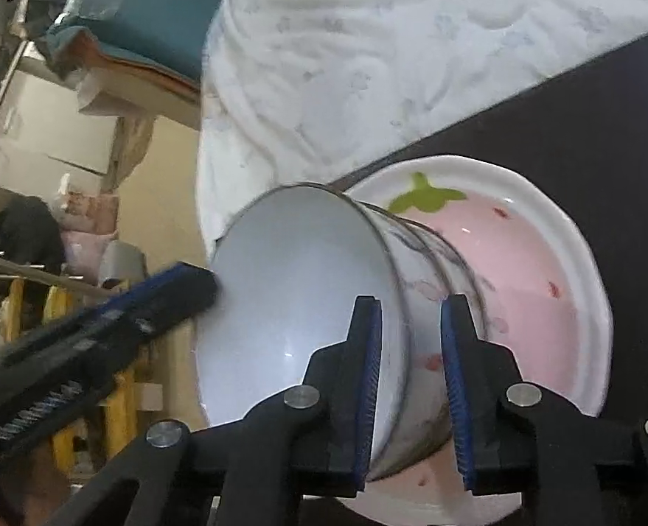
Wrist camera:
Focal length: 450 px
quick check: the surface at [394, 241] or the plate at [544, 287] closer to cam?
surface at [394, 241]

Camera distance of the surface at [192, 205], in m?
1.572

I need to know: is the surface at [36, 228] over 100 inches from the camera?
nope

